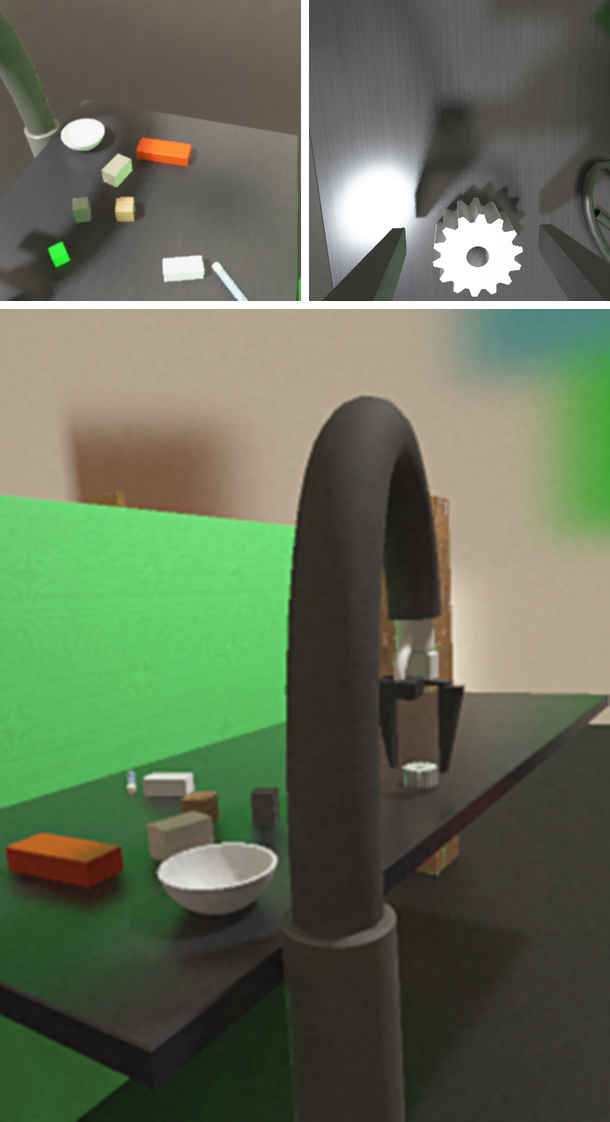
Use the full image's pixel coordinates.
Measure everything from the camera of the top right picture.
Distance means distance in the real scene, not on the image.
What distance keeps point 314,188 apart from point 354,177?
2.893 ft

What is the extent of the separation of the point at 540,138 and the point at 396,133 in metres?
0.086

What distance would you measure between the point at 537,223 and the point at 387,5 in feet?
0.507

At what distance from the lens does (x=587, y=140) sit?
138 millimetres

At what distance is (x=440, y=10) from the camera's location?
4.82 inches

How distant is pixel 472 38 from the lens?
12.5 cm

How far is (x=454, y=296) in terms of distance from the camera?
0.151 meters

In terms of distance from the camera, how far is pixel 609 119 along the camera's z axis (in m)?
0.137

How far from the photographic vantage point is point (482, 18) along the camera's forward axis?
0.407 feet

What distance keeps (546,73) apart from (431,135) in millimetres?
75

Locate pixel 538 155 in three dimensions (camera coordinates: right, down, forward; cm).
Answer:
(4.8, 0.3, 13.8)

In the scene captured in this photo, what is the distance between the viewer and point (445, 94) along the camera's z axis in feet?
0.425

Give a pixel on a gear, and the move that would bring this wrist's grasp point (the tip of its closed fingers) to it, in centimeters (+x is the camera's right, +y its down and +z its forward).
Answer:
(478, 259), offset (0.4, 1.5, 0.8)

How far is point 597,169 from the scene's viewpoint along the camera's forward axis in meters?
0.134

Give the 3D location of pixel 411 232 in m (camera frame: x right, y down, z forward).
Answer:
(-0.031, 0.052, 0.142)
